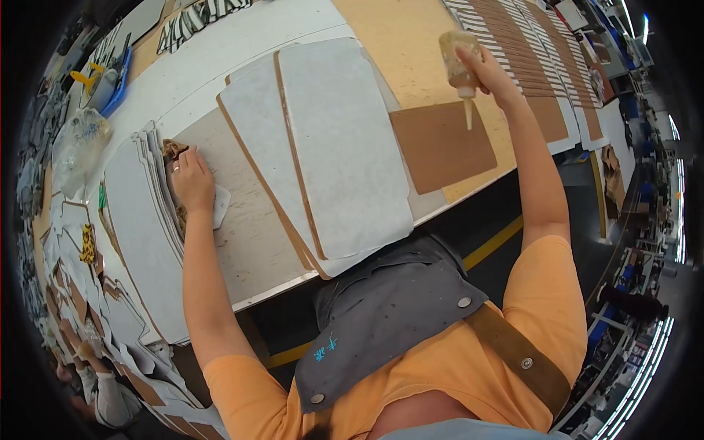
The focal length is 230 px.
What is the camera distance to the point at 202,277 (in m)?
0.254

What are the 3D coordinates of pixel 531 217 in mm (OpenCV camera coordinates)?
(265, 7, 269)

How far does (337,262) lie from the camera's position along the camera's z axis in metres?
0.377

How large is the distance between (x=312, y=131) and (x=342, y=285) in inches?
11.57

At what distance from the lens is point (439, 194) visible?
0.400 meters

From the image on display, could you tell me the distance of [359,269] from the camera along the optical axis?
439 millimetres

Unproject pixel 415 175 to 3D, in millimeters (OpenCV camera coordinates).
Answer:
(103, -67, 394)

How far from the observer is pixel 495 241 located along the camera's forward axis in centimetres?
114.7

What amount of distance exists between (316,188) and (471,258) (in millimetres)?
1121

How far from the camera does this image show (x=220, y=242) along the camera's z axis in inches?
14.09

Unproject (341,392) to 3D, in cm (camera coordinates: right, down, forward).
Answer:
(-1.6, 17.7, 17.1)

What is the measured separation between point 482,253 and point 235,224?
125.2 cm

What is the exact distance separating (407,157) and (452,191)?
10.9 centimetres

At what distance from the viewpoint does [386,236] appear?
38.7 cm

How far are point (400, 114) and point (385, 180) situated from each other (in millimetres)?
131

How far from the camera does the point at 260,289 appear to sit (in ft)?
1.205

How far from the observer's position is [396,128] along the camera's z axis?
1.270 ft
